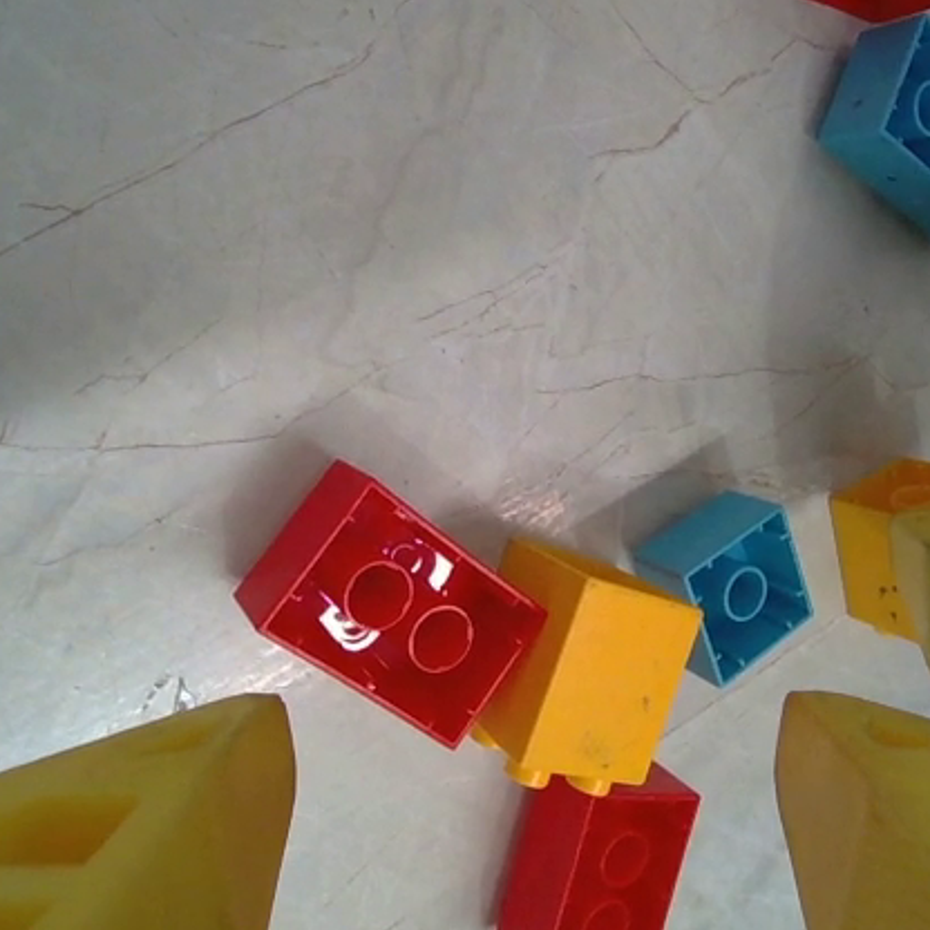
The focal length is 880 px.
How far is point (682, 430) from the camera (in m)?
0.214
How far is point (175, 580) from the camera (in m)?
0.160
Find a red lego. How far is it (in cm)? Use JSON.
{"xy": [363, 586], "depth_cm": 15.6}
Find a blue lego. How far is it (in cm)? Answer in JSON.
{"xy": [919, 121], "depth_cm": 21.8}
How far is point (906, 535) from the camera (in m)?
0.200
